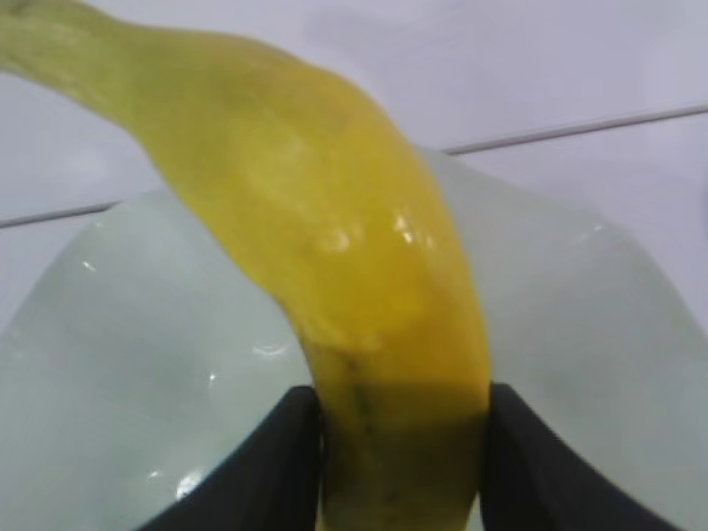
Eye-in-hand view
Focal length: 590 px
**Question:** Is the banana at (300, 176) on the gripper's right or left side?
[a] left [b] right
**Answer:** [a] left

